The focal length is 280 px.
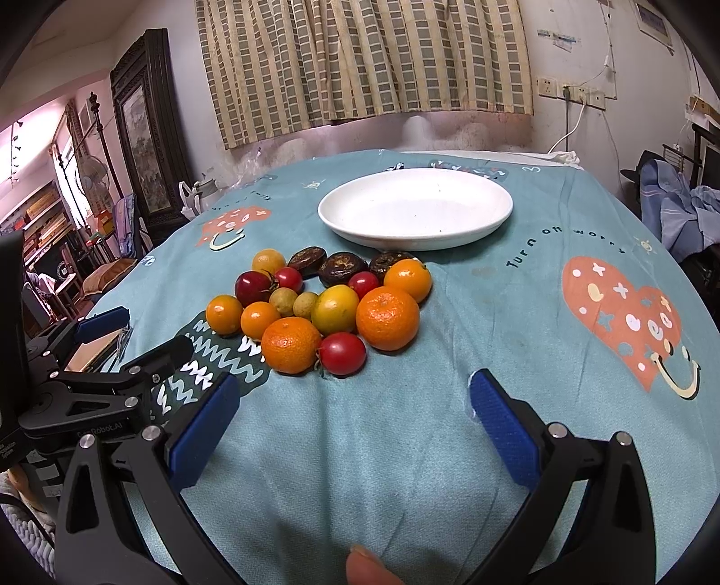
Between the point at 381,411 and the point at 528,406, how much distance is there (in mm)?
97

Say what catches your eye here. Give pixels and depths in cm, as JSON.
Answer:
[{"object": "empty white oval plate", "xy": [414, 207], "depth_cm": 37.6}, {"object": "red tomato", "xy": [343, 353], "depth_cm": 18.0}, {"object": "orange", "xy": [290, 344], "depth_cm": 18.2}]

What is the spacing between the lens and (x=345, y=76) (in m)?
0.814

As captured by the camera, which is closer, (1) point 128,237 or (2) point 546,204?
(2) point 546,204

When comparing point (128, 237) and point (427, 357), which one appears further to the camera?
point (128, 237)

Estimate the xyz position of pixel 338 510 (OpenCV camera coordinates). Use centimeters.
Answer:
(-0.9, 11.1, 10.9)

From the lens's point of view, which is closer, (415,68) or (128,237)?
(415,68)

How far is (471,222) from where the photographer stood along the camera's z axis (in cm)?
31.7

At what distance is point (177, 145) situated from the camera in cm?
120.4

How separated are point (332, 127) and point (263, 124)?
0.342 metres

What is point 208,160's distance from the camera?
1.373 m

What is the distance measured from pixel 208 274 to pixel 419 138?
1.064 m

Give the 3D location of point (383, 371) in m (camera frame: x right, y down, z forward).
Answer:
(0.018, 0.053, 0.183)

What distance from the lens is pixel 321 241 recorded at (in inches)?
13.53

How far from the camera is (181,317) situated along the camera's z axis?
0.922ft

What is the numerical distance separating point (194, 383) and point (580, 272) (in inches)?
14.17

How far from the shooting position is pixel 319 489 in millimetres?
119

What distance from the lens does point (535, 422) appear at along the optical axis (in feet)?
0.221
